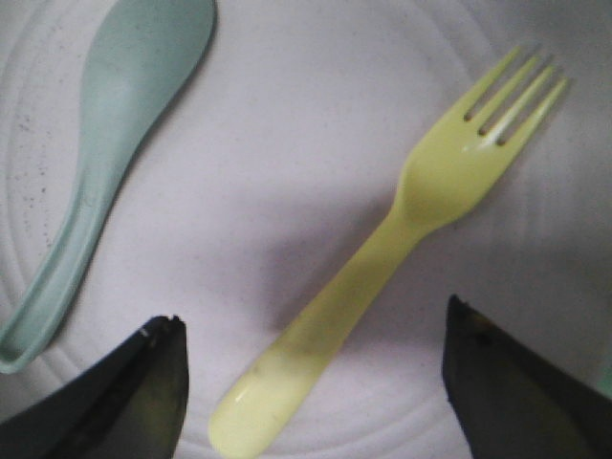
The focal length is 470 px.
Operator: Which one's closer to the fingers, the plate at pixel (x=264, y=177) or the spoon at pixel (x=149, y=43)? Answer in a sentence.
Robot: Looking at the plate and the spoon at pixel (x=149, y=43), the one closer to the robot's fingers is the plate.
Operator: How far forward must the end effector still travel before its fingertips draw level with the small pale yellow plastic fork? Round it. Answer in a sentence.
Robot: Depth-wise, along the approach, the small pale yellow plastic fork lies in front of the fingers by 4 centimeters.
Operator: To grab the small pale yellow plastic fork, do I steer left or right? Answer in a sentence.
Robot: To bring the tool in line with the small pale yellow plastic fork, nudge it right.
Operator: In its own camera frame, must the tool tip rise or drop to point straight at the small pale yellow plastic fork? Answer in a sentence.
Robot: Seen from the hand camera, aiming at the small pale yellow plastic fork calls for a shift up.
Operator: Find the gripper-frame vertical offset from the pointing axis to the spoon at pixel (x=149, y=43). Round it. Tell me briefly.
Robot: Move 7 centimeters up.
